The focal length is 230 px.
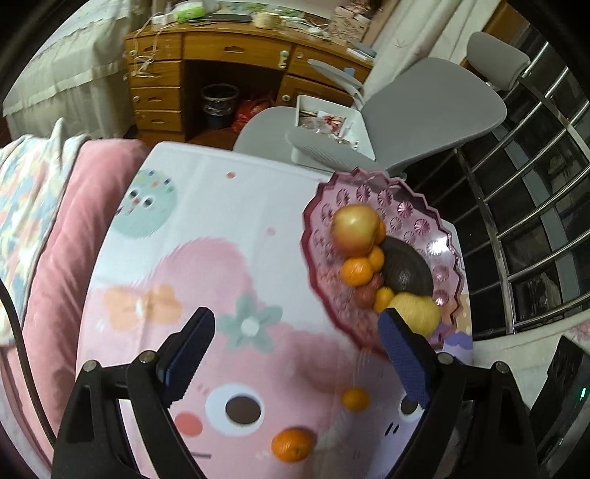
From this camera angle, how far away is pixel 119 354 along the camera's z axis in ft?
0.613

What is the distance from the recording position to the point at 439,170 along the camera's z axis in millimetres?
649

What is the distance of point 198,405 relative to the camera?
19.4 centimetres

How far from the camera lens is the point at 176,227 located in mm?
271

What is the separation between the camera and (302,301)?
0.279m

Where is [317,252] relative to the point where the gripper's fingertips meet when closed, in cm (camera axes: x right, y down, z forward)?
(2.6, -3.2, 12.3)

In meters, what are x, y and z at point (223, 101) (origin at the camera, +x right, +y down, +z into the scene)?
(-0.399, -0.841, 1.043)

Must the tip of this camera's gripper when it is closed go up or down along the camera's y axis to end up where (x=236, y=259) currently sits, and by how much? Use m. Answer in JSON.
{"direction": "up", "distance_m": 0.022}

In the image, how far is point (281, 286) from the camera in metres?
0.279

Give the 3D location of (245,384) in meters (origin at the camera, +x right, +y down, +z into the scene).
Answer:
(-0.055, 0.152, 0.220)

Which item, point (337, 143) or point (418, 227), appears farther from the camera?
point (337, 143)

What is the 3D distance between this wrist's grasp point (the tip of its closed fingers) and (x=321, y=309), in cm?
16.0

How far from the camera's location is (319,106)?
0.711 m

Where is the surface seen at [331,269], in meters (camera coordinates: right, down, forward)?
(0.047, 0.024, 0.280)

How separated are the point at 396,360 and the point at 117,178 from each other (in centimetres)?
63.1

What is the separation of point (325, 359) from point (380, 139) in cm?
60.5

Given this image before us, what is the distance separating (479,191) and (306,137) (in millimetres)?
522

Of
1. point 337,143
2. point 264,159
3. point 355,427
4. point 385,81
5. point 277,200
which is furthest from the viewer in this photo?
point 385,81

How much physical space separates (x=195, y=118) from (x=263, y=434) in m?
1.475

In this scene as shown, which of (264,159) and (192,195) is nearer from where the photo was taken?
(192,195)

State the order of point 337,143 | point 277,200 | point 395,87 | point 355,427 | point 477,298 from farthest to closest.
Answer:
point 395,87 → point 477,298 → point 337,143 → point 277,200 → point 355,427

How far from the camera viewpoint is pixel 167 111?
90.8cm

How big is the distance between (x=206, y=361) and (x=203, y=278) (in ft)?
0.325

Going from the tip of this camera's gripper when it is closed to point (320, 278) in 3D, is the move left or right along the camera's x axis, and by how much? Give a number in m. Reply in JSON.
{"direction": "right", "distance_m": 0.028}

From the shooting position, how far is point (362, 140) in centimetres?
67.8

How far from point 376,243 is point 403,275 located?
0.193ft

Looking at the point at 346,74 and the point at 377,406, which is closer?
the point at 377,406
